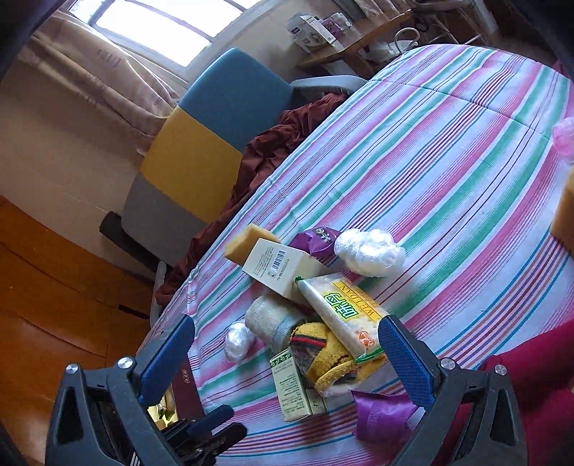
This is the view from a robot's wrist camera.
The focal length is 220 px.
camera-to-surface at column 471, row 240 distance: 5.6 inches
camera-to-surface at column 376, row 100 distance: 12.5 inches
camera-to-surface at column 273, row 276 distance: 9.4 inches
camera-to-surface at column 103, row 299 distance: 42.8 inches
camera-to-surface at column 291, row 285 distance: 8.5 inches
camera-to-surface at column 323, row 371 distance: 6.1 inches
